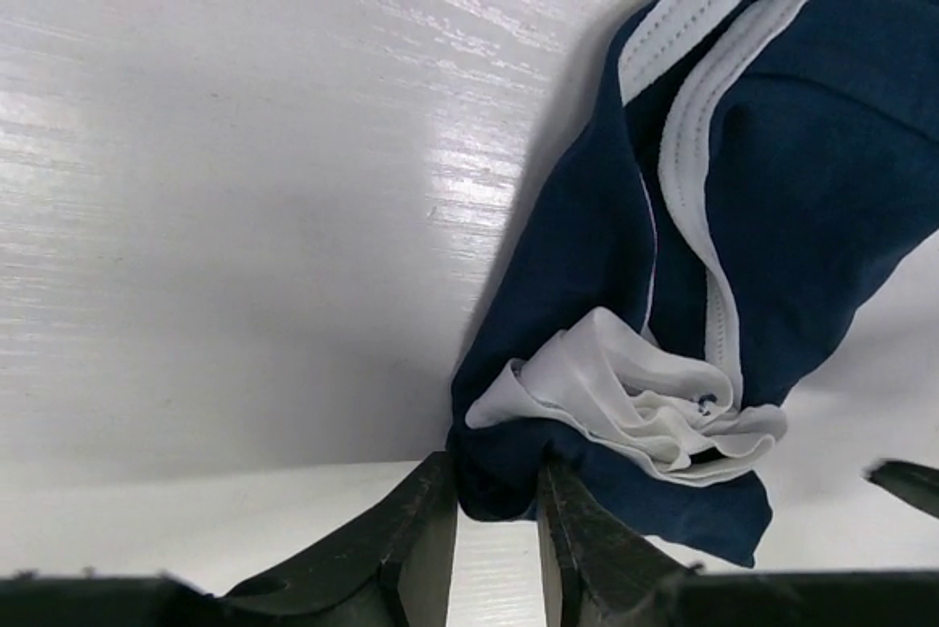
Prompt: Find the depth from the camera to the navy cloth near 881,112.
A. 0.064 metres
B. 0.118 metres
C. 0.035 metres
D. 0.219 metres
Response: B

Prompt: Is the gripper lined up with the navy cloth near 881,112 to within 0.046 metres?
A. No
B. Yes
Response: A

